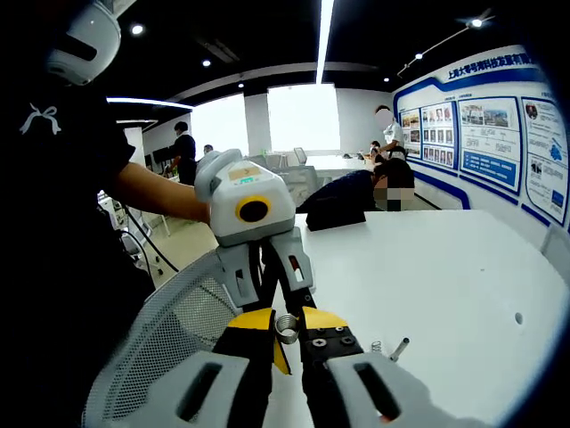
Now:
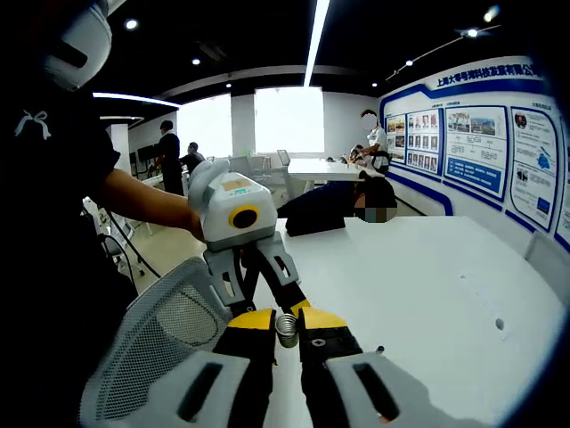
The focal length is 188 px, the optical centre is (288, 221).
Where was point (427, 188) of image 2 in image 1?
[444, 183]
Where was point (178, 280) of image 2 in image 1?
[196, 275]
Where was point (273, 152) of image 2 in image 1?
[290, 150]
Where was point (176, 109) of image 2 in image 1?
[190, 110]
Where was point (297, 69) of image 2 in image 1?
[309, 66]
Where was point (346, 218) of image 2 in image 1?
[366, 213]
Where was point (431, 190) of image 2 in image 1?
[448, 185]
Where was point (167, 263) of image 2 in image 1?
[186, 258]
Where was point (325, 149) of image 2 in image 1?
[341, 146]
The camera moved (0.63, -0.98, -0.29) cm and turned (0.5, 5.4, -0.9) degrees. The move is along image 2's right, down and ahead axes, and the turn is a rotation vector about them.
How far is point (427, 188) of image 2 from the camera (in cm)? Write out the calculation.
In image 1: (444, 183)
Lens distortion: too large to triangulate
Depth by eye: about 253.2 cm
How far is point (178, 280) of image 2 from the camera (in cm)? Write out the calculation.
In image 1: (196, 275)
Lens distortion: too large to triangulate
Depth by eye: about 24.9 cm
